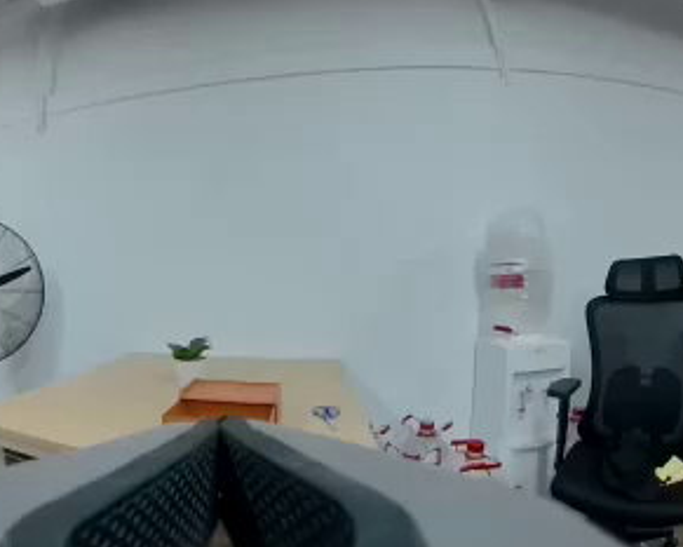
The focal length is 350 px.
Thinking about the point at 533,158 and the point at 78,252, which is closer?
the point at 78,252

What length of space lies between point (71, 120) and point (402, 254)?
1864 mm

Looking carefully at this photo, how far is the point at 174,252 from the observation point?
149.9cm

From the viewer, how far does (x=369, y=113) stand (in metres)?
1.616

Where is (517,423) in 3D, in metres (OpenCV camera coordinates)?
(0.706, 0.578, 1.366)

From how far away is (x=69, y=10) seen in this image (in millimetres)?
1449

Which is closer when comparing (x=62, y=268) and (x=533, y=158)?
(x=62, y=268)

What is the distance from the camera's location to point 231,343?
1523mm

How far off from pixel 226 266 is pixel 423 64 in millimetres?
1388

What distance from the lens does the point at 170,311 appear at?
4.898 feet

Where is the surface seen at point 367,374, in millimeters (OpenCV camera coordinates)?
(122, 440, 1584)

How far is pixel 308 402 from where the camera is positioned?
0.995 m

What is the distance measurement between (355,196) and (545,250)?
80.8 centimetres

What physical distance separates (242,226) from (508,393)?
50.34 inches

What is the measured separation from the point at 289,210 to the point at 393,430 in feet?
3.401

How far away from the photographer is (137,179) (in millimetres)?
1484

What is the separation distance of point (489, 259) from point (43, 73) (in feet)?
8.486

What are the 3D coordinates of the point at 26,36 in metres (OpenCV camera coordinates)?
(-1.930, -1.569, 1.392)

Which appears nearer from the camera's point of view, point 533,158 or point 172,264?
point 172,264

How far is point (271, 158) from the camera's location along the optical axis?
1.560 m

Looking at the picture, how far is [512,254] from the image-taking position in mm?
1429
